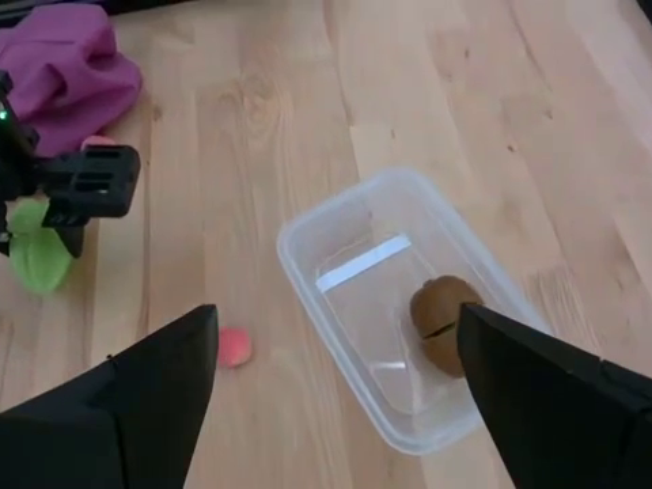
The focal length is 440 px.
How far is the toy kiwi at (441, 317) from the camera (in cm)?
28.5
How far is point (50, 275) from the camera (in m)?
0.343
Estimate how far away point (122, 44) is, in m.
0.479
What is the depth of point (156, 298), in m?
0.357
